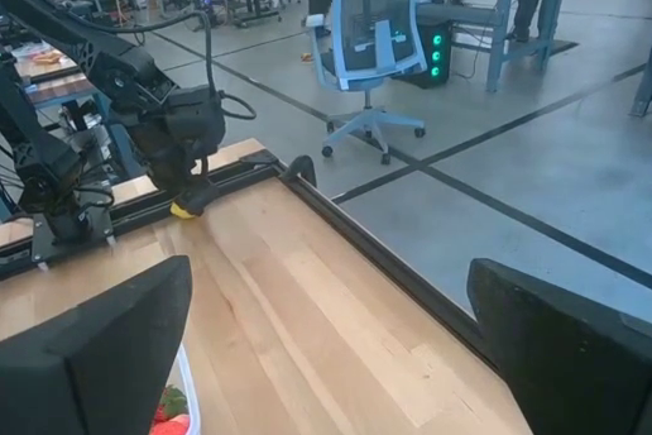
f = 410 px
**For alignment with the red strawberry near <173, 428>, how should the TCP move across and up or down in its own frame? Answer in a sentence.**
It's 11.9 cm left and 25.4 cm down in the gripper's frame.

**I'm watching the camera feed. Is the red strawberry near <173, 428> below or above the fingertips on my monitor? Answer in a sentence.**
In the image, the red strawberry near <173, 428> is below the fingertips.

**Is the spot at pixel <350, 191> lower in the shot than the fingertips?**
No.

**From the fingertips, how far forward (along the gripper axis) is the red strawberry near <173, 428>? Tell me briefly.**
18.7 cm in the pointing direction.

